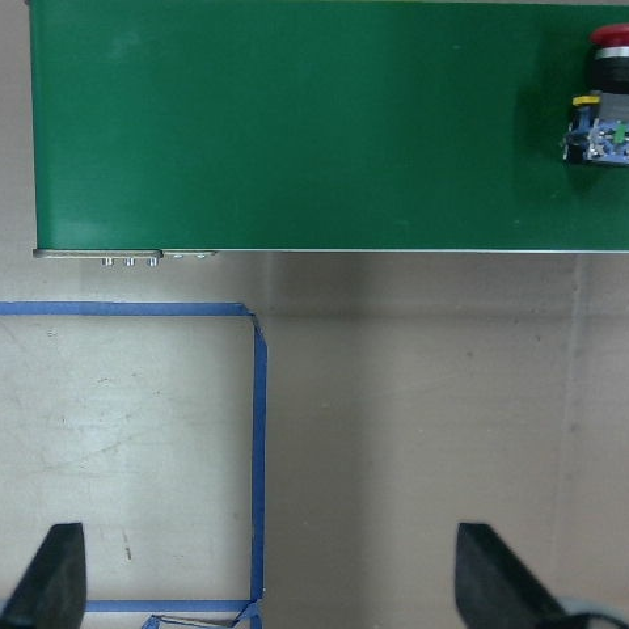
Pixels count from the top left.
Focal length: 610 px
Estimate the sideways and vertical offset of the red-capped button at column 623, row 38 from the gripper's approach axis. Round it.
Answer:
Move the gripper 22 centimetres to the right and 20 centimetres up.
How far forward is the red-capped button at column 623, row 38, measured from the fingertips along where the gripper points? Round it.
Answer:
About 23 centimetres, forward only.
